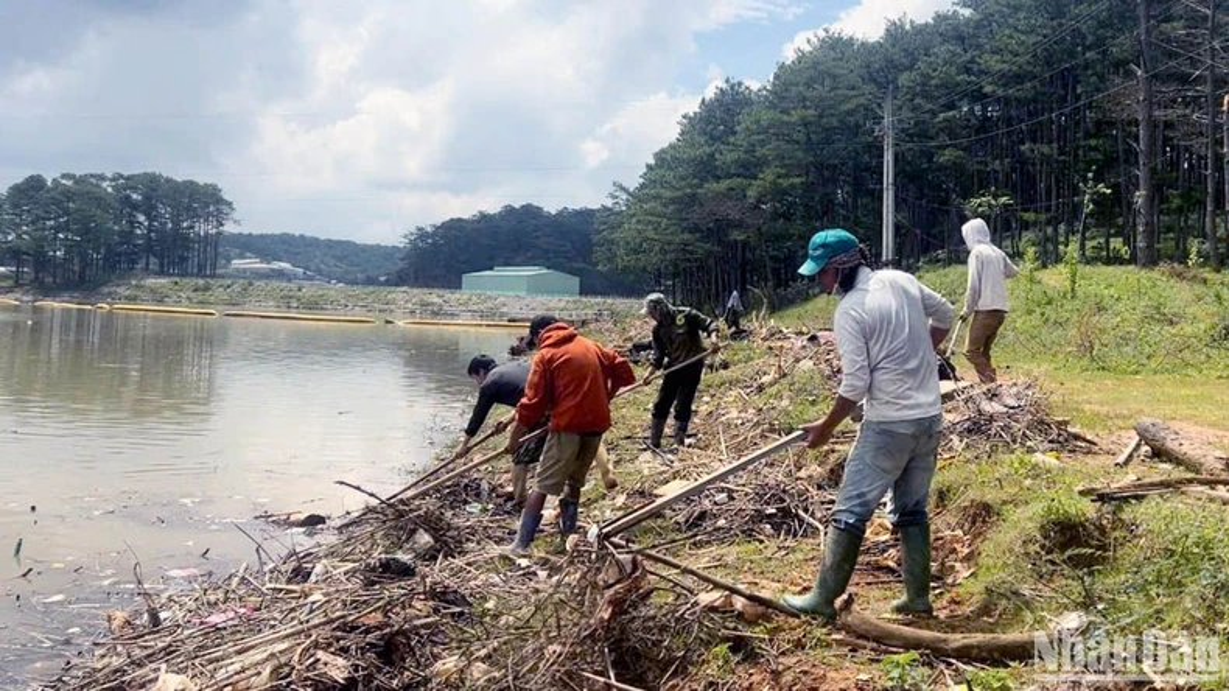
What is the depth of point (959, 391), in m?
8.227
